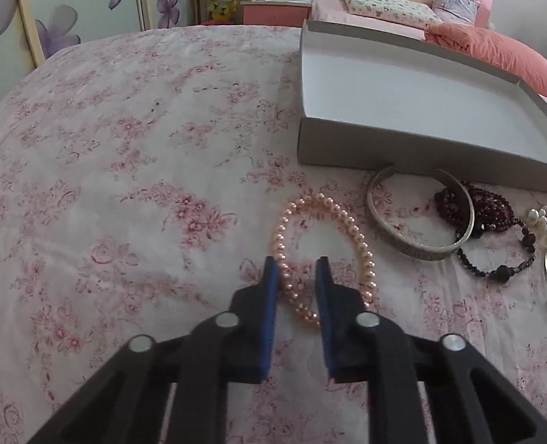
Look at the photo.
**From where this photo was taken, how far away is point column 90, row 343?**
104 mm

**What depth does the camera see point column 107, row 216 at?**
144 mm

**does point column 71, row 183 sit further than 74 mm away from the lens
Reply YES or NO.**
YES

**Is it point column 364, row 357 or point column 73, row 244 that's farther from the camera?**
point column 73, row 244

